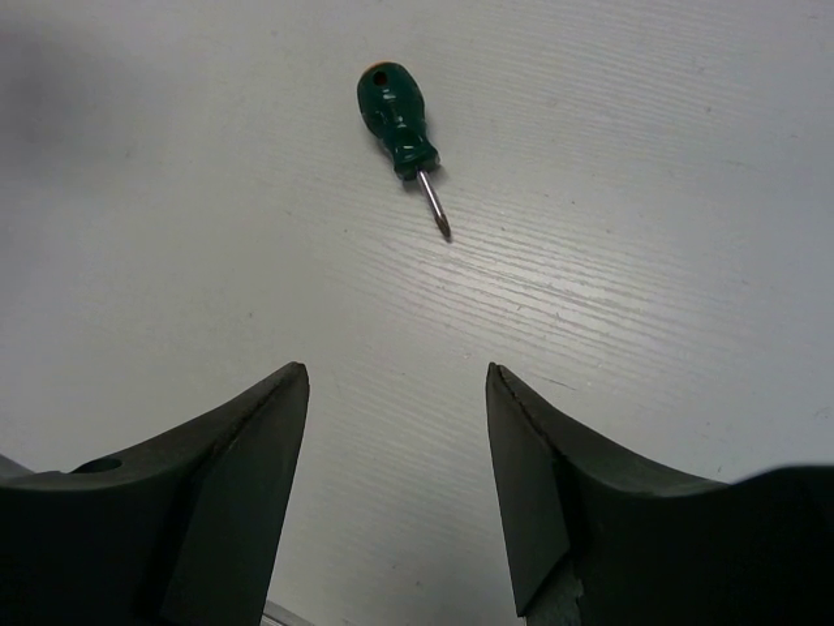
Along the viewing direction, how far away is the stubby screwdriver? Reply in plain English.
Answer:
Approximately 26.1 centimeters.
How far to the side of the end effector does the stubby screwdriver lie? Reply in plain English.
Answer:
0.7 centimeters to the left, roughly.
